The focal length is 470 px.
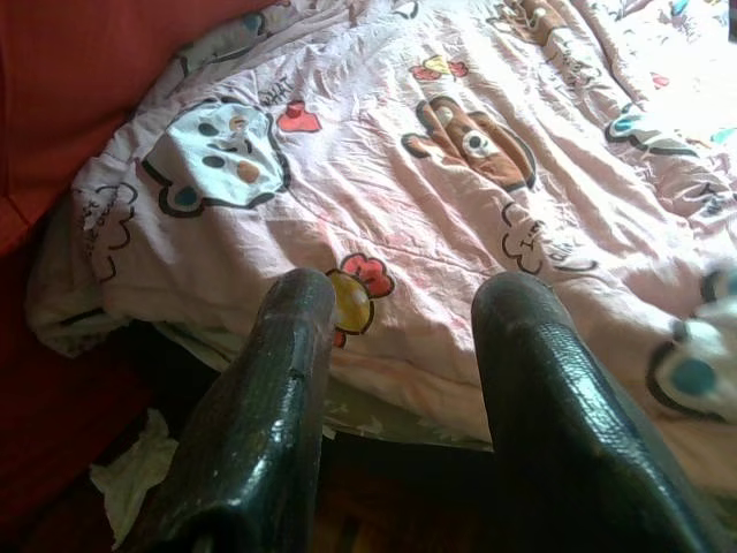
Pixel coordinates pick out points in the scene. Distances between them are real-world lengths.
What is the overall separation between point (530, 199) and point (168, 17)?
54.7 centimetres

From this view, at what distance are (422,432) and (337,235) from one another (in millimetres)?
255

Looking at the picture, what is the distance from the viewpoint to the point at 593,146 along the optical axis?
0.664m

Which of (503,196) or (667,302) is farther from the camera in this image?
(503,196)

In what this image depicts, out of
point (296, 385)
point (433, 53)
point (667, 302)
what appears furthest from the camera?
point (433, 53)

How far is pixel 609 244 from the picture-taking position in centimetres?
51.8

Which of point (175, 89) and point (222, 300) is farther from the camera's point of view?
point (175, 89)

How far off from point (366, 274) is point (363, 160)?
19.3 centimetres

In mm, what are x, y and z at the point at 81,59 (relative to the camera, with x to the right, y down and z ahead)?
(-319, -243, 515)

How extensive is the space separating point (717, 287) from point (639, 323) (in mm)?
118

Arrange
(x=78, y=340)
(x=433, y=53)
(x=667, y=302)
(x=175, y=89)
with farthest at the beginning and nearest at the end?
(x=433, y=53), (x=175, y=89), (x=78, y=340), (x=667, y=302)

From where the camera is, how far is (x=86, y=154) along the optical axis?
58.0cm

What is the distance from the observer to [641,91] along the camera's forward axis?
2.493 feet

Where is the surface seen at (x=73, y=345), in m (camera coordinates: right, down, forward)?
(-0.399, 0.093, 0.627)

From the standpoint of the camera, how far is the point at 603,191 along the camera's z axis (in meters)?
0.577

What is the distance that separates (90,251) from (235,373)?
546 millimetres

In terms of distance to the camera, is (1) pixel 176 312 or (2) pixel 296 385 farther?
(1) pixel 176 312

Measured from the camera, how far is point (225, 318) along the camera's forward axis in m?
0.495

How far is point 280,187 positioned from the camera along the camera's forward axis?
1.751ft

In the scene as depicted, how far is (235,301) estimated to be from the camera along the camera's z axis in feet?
1.582

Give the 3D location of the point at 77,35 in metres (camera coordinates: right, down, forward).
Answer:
(-0.314, -0.263, 0.501)

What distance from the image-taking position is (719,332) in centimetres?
36.3

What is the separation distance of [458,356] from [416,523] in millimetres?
488
